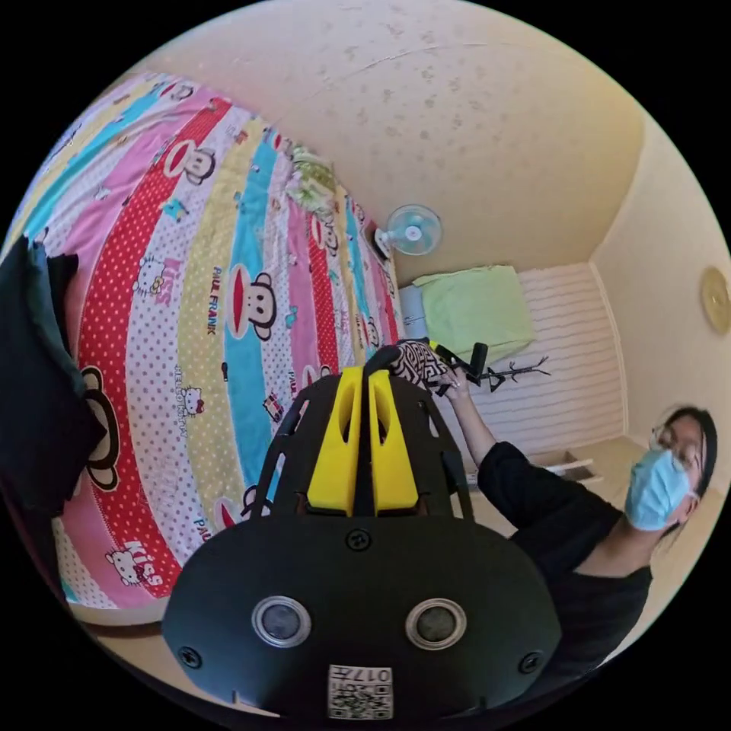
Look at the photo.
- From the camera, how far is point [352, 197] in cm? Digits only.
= 98.5
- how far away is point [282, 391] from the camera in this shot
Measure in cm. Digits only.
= 49.0
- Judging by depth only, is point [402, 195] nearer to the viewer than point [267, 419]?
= Nope.
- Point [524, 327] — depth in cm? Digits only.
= 164.8
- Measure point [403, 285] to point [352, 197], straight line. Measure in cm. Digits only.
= 116.9
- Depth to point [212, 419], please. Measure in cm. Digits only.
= 32.2
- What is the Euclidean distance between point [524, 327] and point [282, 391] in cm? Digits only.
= 205.8
